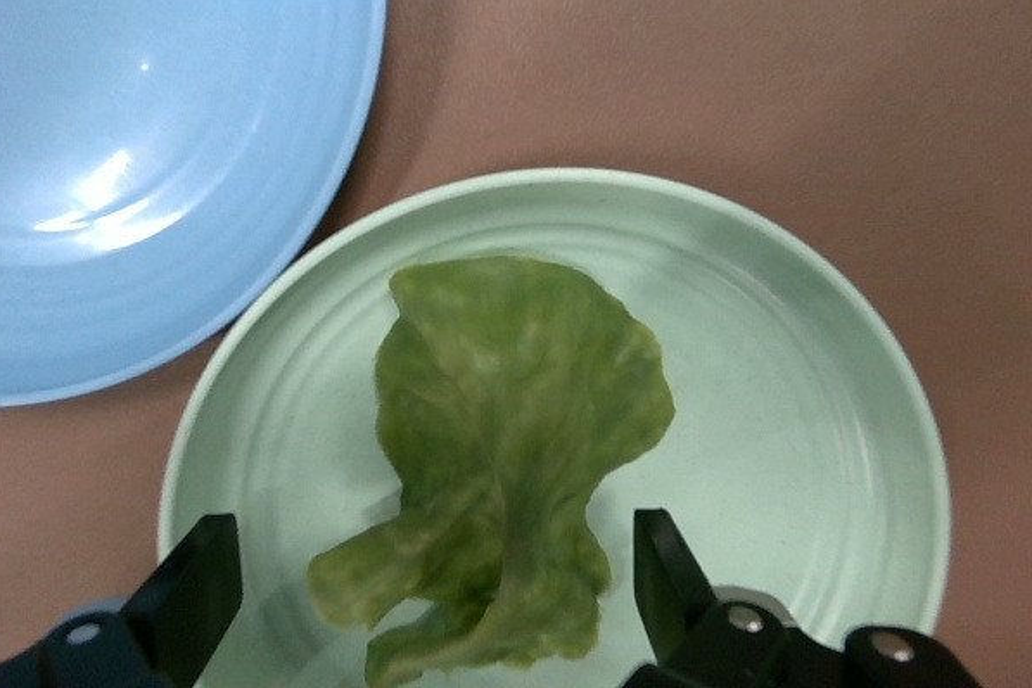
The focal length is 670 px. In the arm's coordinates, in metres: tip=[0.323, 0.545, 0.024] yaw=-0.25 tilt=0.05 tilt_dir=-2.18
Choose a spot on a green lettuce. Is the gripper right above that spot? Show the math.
Green lettuce: pixel (522, 386)
Spot straight below the gripper: (438, 519)
Offset right in the image ≈ 0.020 m
Offset up in the image ≈ 0.036 m
Image right, in the arm's axes = (cos(yaw), sin(yaw)) = (cos(-0.25), sin(-0.25)) = (0.969, -0.247)
Image up, in the arm's axes = (-sin(yaw), cos(yaw)) = (0.247, 0.969)
Move = offset right × image right + offset up × image up = 0.020 × (0.969, -0.247) + 0.036 × (0.247, 0.969) = (0.028, 0.030) m
Target = tip + move = (0.323, 0.545) + (0.028, 0.030) = (0.351, 0.575) m
Distance to move = √(0.028² + 0.030²) = 0.041 m
Lined up (within 0.02 m)? 0.041 ≥ 0.02, so no
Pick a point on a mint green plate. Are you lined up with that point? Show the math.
Mint green plate: pixel (799, 476)
Spot straight below the gripper: (438, 519)
Offset right in the image ≈ 0.097 m
Offset up in the image ≈ 0.001 m
Image right, in the arm's axes = (cos(yaw), sin(yaw)) = (cos(-0.25), sin(-0.25)) = (0.969, -0.247)
Image up, in the arm's axes = (-sin(yaw), cos(yaw)) = (0.247, 0.969)
Move = offset right × image right + offset up × image up = 0.097 × (0.969, -0.247) + 0.001 × (0.247, 0.969) = (0.094, -0.023) m
Target = tip + move = (0.323, 0.545) + (0.094, -0.023) = (0.417, 0.522) m
Distance to move = √(0.094² + (-0.023)²) = 0.097 m
Lined up (within 0.02 m)? 0.097 ≥ 0.02, so no
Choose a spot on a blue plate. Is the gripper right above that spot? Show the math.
Blue plate: pixel (154, 30)
Spot straight below the gripper: (438, 519)
Offset right in the image ≈ -0.069 m
Offset up in the image ≈ 0.119 m
Image right, in the arm's axes = (cos(yaw), sin(yaw)) = (cos(-0.25), sin(-0.25)) = (0.969, -0.247)
Image up, in the arm's axes = (-sin(yaw), cos(yaw)) = (0.247, 0.969)
Move = offset right × image right + offset up × image up = -0.069 × (0.969, -0.247) + 0.119 × (0.247, 0.969) = (-0.037, 0.132) m
Target = tip + move = (0.323, 0.545) + (-0.037, 0.132) = (0.286, 0.677) m
Distance to move = √((-0.037)² + 0.132²) = 0.137 m
Lined up (within 0.02 m)? 0.137 ≥ 0.02, so no
